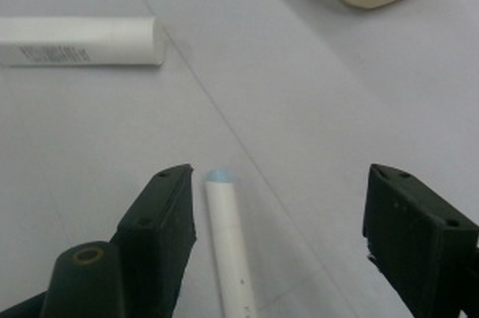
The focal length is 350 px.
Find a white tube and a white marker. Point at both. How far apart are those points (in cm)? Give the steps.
White tube: pixel (28, 40), depth ≈ 17.7 cm
White marker: pixel (227, 265), depth ≈ 14.3 cm
Offset in the image plane ≈ 14.9 cm
Depth offset = 17.7 - 14.3 = 3.4 cm
Straight-line distance = sqrt(offset in the image plane^2 + depth offset^2) = sqrt(14.9^2 + 3.4^2) = 15.3 cm
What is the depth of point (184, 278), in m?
0.150
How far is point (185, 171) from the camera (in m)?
0.097
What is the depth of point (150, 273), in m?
0.072
